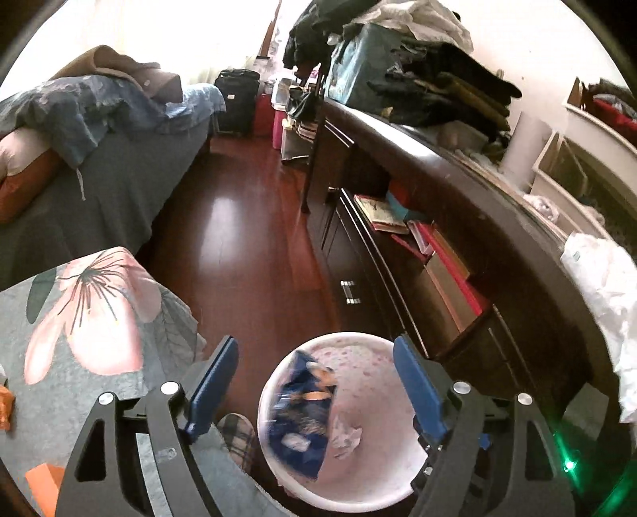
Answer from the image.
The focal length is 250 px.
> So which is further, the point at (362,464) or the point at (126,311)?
The point at (362,464)
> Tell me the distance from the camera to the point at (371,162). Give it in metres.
0.683 meters
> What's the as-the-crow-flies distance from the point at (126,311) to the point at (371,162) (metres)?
0.725 meters
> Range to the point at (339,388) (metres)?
0.396 meters
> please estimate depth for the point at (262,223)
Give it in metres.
1.193 meters
